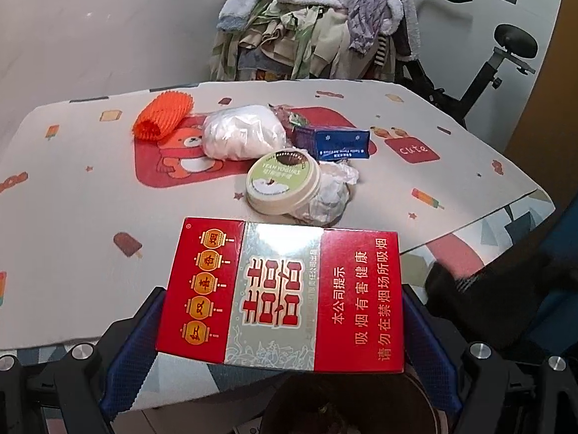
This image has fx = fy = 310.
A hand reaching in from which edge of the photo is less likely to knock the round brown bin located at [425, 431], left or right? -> left
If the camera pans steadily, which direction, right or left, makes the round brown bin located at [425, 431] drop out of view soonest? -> left
